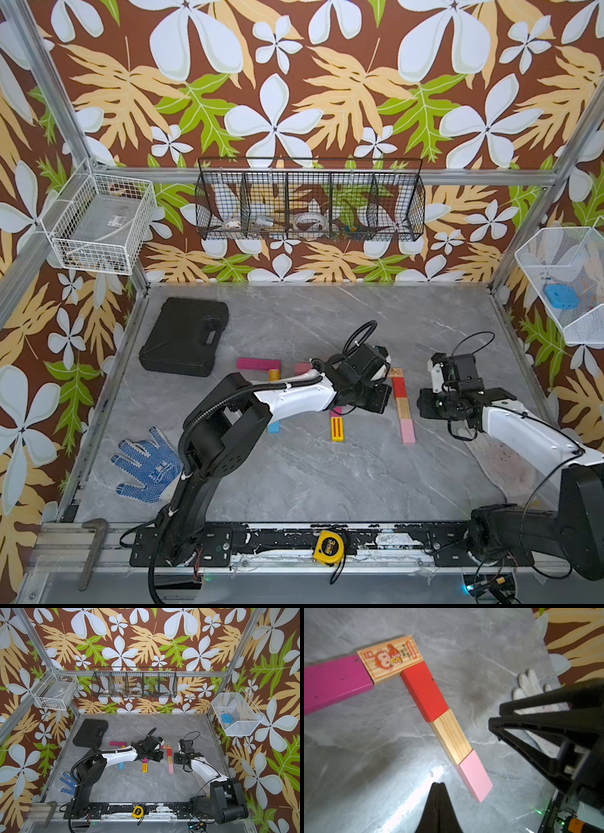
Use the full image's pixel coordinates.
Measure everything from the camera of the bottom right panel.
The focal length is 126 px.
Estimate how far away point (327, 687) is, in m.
0.10
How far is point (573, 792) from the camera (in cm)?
9.8
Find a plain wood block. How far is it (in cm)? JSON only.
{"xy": [449, 736], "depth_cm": 15.3}
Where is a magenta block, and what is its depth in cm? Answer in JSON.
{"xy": [322, 684], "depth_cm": 10.2}
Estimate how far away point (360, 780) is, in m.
0.12
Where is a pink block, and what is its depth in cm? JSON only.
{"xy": [474, 775], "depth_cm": 16.4}
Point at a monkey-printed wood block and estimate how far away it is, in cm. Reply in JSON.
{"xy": [390, 659], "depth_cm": 12.9}
